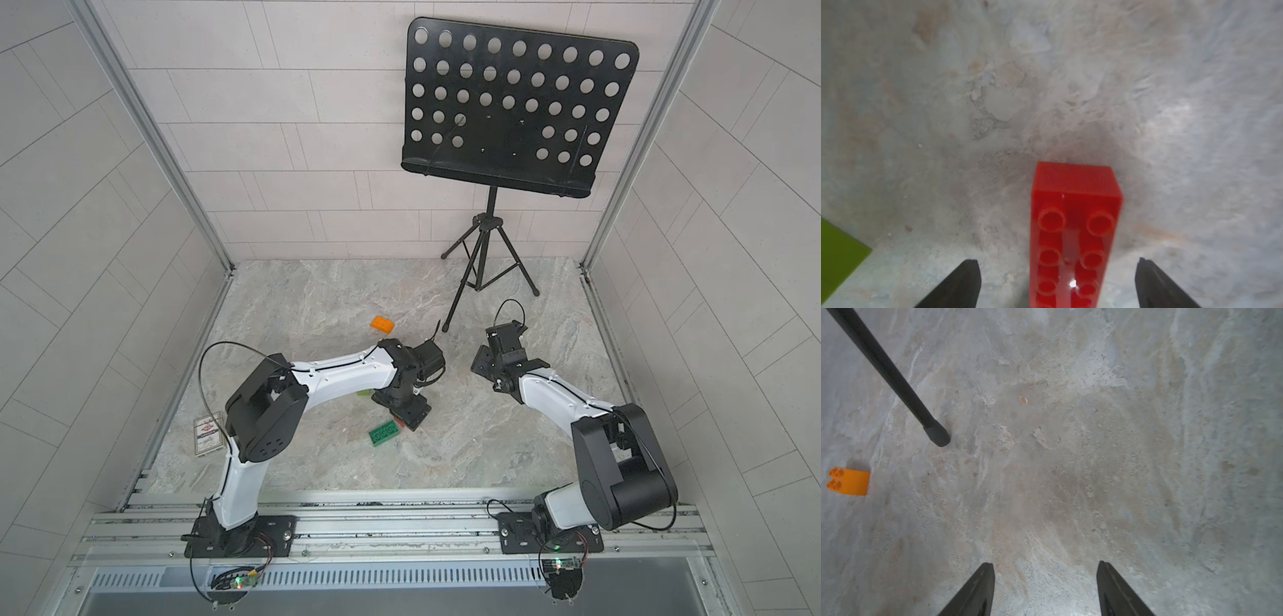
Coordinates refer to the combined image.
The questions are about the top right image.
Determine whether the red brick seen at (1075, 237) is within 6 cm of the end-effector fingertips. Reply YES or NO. YES
